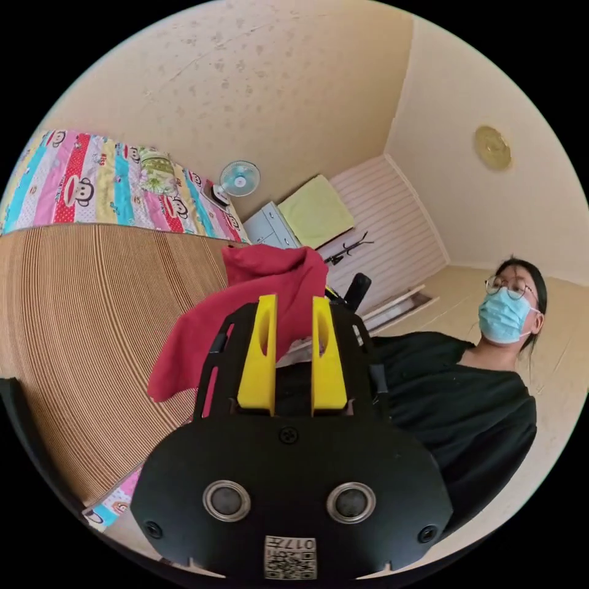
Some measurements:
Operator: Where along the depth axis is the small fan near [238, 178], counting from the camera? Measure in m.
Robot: 1.236 m
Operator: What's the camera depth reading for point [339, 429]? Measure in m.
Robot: 0.047 m
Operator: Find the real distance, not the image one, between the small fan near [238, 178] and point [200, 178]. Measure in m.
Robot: 0.410 m
